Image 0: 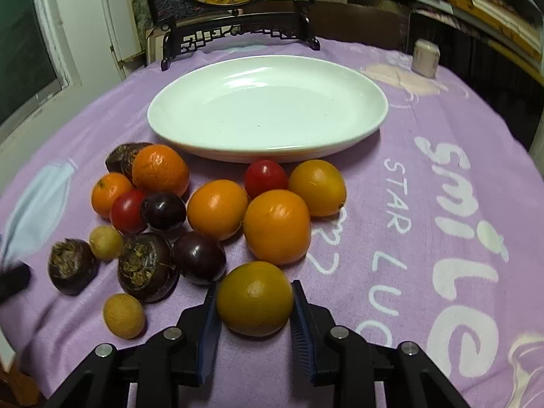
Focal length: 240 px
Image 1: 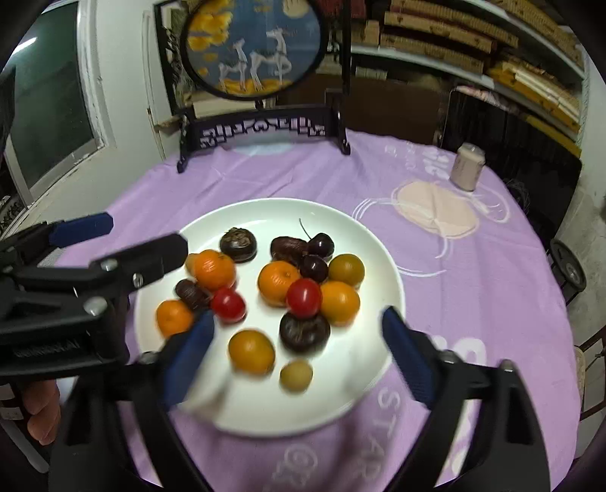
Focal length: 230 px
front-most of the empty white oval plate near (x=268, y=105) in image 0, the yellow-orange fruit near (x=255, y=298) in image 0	the yellow-orange fruit
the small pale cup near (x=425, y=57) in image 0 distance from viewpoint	12.9 inches
